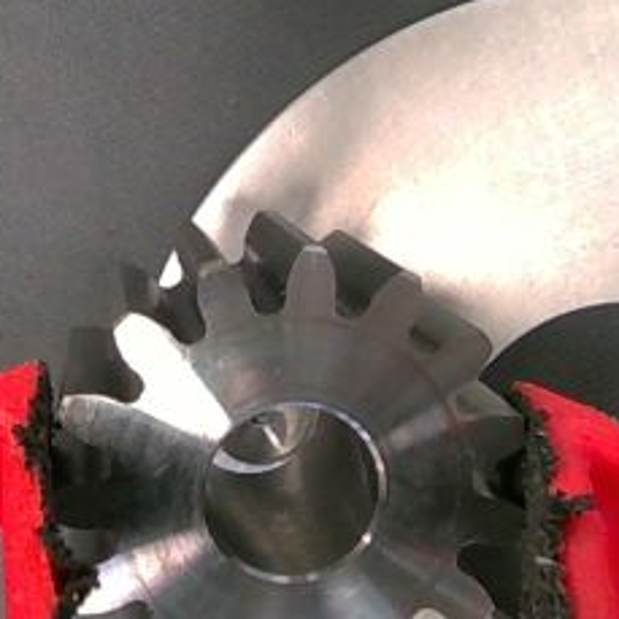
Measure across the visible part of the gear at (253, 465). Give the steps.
Real size ≈ 3.6 cm
Edge pixels: (63, 460), (488, 473)
Size in pixels = √((488 − 63)² + (473 − 460)²) = 425 px
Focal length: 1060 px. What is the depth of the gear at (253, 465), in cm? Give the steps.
Distance = focal length × real size / size in pixels = 1060 × 3.6 / 425 = 9.0 cm
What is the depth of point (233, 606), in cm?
8.8
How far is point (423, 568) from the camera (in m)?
0.089
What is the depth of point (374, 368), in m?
0.089
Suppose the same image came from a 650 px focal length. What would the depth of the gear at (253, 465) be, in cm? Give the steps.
Distance = focal length × real size / size in pixels = 650 × 3.6 / 425 = 5.5 cm
